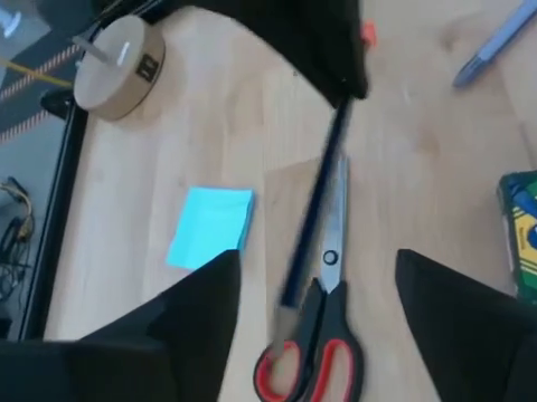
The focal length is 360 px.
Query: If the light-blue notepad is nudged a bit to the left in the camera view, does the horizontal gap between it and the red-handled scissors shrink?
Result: no
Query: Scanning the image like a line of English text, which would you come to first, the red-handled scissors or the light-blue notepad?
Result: the light-blue notepad
